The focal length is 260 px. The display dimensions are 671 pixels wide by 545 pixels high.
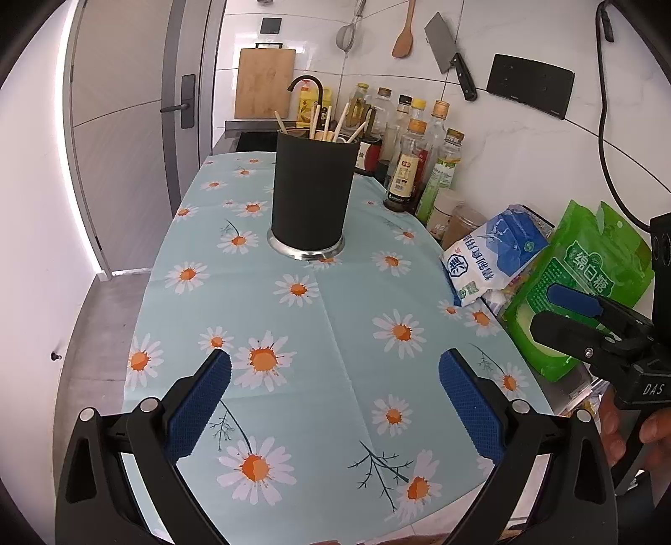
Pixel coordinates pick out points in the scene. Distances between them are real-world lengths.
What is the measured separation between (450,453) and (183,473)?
232mm

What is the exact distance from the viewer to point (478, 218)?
384 mm

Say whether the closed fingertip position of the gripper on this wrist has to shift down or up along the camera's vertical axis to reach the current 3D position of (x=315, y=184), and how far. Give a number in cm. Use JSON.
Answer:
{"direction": "up", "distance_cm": 14.9}

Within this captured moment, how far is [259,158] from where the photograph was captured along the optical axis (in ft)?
2.196

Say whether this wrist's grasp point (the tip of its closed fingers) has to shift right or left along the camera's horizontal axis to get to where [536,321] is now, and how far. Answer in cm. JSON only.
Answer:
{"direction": "right", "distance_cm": 11.0}

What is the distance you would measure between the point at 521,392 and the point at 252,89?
1.336m

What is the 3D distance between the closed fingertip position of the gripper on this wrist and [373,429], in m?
0.122

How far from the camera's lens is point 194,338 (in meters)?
0.234

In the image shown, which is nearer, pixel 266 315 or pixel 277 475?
pixel 277 475

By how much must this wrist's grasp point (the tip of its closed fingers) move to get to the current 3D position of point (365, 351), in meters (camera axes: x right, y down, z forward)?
(0.029, 0.040, 0.131)

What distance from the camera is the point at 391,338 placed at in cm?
27.9

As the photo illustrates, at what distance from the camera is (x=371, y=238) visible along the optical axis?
42.8cm

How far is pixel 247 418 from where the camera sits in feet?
0.616

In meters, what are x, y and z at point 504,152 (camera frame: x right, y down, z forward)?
(0.286, -0.218, 0.336)

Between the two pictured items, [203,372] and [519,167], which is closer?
[203,372]

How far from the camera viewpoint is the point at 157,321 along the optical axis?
236 millimetres

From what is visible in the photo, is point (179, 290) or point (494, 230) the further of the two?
point (494, 230)

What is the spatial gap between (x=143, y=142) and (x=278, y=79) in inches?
29.20

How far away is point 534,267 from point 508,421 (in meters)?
0.321

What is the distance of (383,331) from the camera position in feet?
0.935

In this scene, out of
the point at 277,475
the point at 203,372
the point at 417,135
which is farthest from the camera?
the point at 417,135

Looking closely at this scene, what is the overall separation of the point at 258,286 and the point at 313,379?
0.135 m

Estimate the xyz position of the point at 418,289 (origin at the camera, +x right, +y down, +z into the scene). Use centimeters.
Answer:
(11.3, 1.2, 35.0)

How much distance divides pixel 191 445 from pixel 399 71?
861 millimetres

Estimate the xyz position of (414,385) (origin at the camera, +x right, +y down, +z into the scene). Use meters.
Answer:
(0.077, 0.106, 0.237)

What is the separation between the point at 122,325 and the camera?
1096mm

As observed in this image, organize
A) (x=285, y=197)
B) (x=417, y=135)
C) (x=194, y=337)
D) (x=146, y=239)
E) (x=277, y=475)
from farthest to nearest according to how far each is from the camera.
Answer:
(x=146, y=239)
(x=417, y=135)
(x=285, y=197)
(x=194, y=337)
(x=277, y=475)
